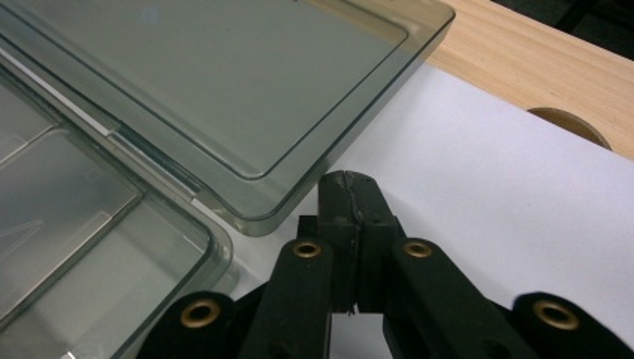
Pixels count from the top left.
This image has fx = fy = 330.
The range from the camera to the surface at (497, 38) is 19 cm.
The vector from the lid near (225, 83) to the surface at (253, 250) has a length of 7 cm.
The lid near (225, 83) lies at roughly 14 cm from the camera.
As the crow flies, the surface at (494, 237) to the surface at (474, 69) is 11 cm.
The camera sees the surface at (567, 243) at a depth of 11 cm.
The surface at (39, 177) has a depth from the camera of 12 cm.
